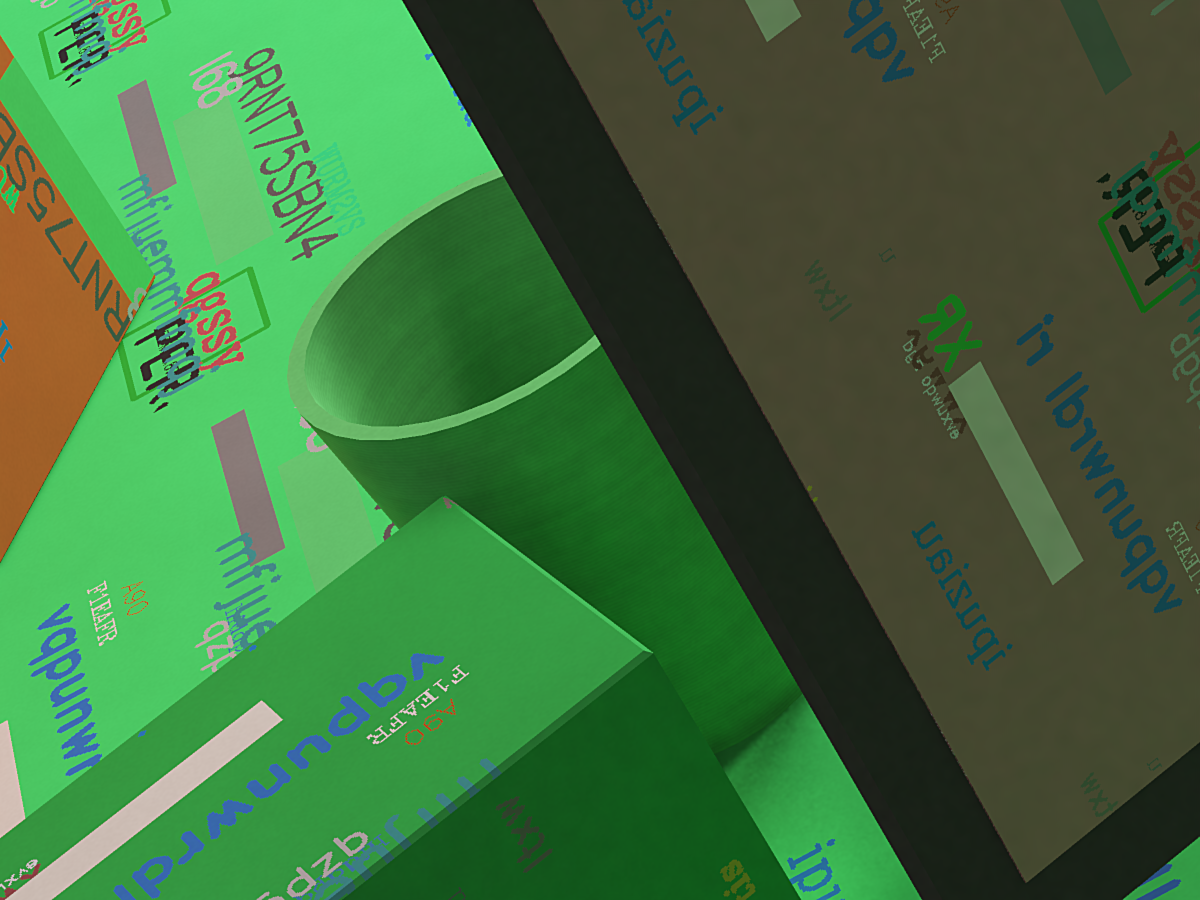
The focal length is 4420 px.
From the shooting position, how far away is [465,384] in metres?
0.711

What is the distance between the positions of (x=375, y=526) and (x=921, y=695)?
33.5cm

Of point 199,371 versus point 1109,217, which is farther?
point 199,371

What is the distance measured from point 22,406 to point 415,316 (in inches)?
6.76

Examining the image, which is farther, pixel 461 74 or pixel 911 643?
pixel 911 643

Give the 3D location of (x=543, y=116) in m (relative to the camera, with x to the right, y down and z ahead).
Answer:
(-0.005, -0.032, 0.422)

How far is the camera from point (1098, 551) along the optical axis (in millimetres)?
471

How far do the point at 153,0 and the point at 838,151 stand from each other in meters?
0.582

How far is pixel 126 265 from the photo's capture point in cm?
89.2

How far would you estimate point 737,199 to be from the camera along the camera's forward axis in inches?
17.12

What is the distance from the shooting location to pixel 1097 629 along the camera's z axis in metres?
0.474

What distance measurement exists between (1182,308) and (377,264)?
0.833 ft

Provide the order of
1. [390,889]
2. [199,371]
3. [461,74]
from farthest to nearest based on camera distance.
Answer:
[199,371], [390,889], [461,74]

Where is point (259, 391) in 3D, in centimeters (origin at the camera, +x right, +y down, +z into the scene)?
(-6.5, -1.1, 84.8)

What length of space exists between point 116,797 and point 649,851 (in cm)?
7.8

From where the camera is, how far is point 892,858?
660mm

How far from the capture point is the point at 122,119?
964 millimetres

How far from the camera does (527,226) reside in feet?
2.307

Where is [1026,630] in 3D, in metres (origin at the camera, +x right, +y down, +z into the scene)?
(0.045, 0.019, 0.470)

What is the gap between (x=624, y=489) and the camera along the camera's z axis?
2.173 ft

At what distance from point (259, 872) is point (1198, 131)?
198 mm

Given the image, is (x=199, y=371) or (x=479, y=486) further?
(x=199, y=371)

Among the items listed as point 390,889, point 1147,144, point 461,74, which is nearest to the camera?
point 461,74
